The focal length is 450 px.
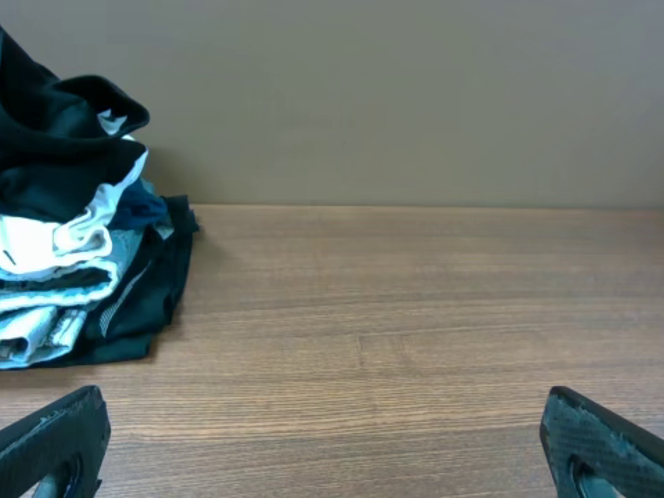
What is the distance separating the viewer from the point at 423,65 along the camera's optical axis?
1.829 feet

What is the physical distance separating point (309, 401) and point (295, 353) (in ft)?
0.173

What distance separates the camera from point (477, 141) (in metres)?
0.618

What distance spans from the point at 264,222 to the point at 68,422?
49.9 cm

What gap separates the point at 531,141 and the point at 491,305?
0.298 metres

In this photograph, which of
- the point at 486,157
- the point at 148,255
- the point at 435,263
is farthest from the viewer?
the point at 486,157

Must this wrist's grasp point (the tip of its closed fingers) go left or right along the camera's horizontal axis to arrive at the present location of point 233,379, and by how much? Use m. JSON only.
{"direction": "left", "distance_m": 0.073}

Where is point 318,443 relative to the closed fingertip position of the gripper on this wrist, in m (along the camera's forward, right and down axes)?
(0.198, -0.007, 0.093)

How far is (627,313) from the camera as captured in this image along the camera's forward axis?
17.77 inches

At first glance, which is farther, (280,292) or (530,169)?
(530,169)

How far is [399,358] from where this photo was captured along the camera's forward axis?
37.0cm

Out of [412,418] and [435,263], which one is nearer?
[412,418]

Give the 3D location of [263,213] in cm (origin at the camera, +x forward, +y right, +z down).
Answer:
(59.8, -9.1, -4.7)

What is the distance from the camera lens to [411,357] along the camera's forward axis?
0.373m

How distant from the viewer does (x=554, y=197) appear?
0.679 m

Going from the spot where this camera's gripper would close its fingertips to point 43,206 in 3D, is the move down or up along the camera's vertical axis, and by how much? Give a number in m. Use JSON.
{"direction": "up", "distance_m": 0.066}

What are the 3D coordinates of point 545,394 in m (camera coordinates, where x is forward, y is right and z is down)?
(0.346, 0.165, 0.113)

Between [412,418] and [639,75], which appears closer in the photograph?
[412,418]

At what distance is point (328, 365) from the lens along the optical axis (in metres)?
0.358

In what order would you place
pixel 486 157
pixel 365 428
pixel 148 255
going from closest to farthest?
pixel 365 428, pixel 148 255, pixel 486 157

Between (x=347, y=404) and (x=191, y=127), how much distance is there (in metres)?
0.403

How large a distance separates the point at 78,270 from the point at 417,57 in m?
0.443

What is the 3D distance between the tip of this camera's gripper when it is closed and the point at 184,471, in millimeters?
218

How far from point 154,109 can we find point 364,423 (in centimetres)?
44.5

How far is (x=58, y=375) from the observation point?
12.86 inches

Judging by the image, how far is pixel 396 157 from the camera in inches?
24.24

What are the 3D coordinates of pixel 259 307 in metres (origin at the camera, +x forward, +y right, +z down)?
(0.418, -0.068, 0.055)
